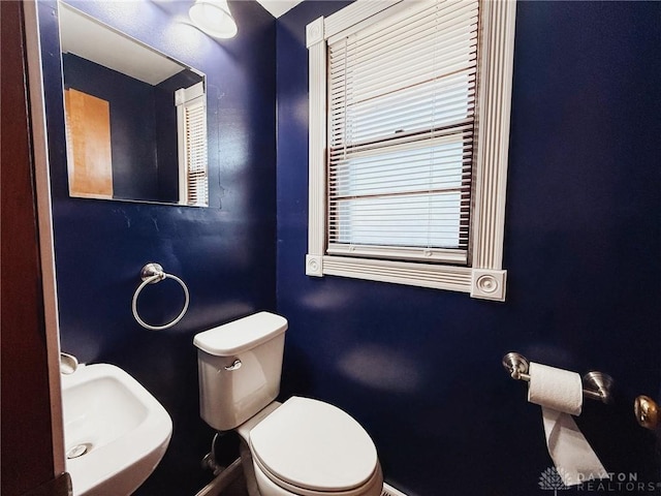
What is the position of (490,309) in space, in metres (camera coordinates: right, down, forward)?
(0.57, 0.22, 0.96)

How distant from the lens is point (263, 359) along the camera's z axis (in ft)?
3.97

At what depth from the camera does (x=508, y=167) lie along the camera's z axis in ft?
2.98

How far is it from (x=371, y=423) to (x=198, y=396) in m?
0.80

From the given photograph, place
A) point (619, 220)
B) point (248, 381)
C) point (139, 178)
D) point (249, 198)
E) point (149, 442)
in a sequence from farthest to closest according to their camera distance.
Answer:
point (249, 198), point (248, 381), point (139, 178), point (619, 220), point (149, 442)

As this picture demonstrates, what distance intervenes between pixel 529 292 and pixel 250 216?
4.03ft

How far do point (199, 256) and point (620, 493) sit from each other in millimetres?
1662

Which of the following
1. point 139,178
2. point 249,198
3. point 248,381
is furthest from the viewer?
point 249,198

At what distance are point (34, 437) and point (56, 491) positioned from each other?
0.09 metres

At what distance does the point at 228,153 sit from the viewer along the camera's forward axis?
126 cm

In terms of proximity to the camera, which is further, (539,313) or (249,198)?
(249,198)

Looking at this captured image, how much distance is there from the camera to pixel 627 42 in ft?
2.45

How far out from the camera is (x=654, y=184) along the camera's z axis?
73 cm

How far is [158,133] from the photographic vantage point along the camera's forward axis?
103 centimetres

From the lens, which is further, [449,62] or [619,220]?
[449,62]

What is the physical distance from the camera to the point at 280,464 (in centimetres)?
87

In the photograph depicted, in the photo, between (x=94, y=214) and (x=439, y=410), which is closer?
(x=94, y=214)

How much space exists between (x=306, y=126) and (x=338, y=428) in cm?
137

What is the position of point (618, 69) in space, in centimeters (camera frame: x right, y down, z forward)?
(82, -51, 76)

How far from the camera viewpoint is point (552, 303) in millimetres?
867

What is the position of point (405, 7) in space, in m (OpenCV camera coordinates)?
(0.30, -0.95, 1.05)

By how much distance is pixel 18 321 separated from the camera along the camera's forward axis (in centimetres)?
32

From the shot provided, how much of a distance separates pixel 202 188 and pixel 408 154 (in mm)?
895
